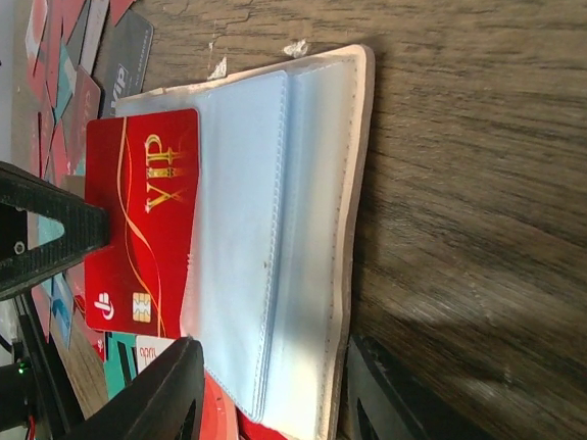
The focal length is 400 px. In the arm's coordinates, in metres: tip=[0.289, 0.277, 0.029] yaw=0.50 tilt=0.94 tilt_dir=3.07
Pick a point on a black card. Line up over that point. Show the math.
Black card: at (132, 38)
Going straight down, the gripper lands at: (306, 352)
Gap right in the picture ≈ -0.128 m
Gap up in the picture ≈ 0.129 m
Picture right, in the arm's axes = (cos(yaw), sin(yaw)) = (cos(0.50), sin(0.50)) = (0.878, 0.479)
Picture up, in the arm's axes = (-sin(yaw), cos(yaw)) = (-0.479, 0.878)
Move = gap right · picture right + gap up · picture up = -0.128 · (0.878, 0.479) + 0.129 · (-0.479, 0.878) = (-0.174, 0.052) m
Target = tip + move = (0.289, 0.277) + (-0.174, 0.052) = (0.115, 0.329) m
Length of the move = √((-0.174)² + 0.052²) = 0.182 m
Lined up before the move (within 0.02 m)? 0.182 ≥ 0.02, so no
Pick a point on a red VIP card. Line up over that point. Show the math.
Red VIP card: at (143, 156)
Going straight down, the gripper lands at: (306, 352)
Gap right in the picture ≈ -0.071 m
Gap up in the picture ≈ 0.058 m
Picture right, in the arm's axes = (cos(yaw), sin(yaw)) = (cos(0.50), sin(0.50)) = (0.878, 0.479)
Picture up, in the arm's axes = (-sin(yaw), cos(yaw)) = (-0.479, 0.878)
Move = gap right · picture right + gap up · picture up = -0.071 · (0.878, 0.479) + 0.058 · (-0.479, 0.878) = (-0.090, 0.017) m
Target = tip + move = (0.289, 0.277) + (-0.090, 0.017) = (0.199, 0.294) m
Length of the move = √((-0.090)² + 0.017²) = 0.092 m
Lined up before the move (within 0.02 m)? 0.092 ≥ 0.02, so no
